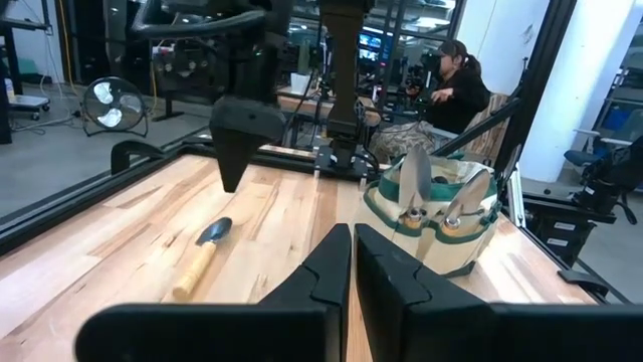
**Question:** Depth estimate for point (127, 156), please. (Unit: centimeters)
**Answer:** around 69.4 cm

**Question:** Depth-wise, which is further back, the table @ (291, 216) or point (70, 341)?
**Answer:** the table @ (291, 216)

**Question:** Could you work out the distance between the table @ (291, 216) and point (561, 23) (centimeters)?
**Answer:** around 64.9 cm

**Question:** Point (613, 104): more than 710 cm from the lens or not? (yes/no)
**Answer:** no

